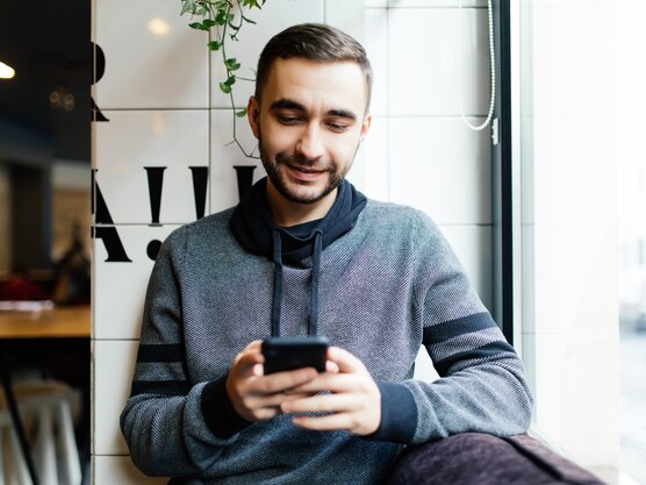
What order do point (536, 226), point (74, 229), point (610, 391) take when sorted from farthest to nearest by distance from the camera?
point (74, 229)
point (536, 226)
point (610, 391)

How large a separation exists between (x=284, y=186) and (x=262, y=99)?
0.21m

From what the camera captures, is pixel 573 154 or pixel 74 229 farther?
pixel 74 229

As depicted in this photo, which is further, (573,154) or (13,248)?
(13,248)

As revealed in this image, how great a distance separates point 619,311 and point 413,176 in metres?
0.71

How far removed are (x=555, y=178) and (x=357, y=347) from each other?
648 mm

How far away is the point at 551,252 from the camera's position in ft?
4.97

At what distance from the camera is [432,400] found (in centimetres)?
112

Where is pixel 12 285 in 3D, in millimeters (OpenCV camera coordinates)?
(-1189, 164, 2337)

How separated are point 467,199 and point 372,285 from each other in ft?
1.76

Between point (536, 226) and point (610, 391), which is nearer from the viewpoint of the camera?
point (610, 391)

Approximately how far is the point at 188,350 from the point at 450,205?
2.76ft

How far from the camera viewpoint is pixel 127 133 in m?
1.73

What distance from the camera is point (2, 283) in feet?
7.76

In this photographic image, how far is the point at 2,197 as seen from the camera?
2.52m

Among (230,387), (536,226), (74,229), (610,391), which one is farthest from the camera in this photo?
(74,229)

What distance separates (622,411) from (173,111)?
1.35 metres

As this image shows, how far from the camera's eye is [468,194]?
1.74 metres

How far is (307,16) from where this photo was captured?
1706 mm

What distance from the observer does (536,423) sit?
1627 mm

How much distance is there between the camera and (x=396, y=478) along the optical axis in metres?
1.10

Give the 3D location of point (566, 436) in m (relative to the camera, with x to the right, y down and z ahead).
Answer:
(0.58, 0.47, 1.46)

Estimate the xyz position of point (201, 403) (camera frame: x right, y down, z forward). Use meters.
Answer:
(-0.23, 0.30, 1.16)
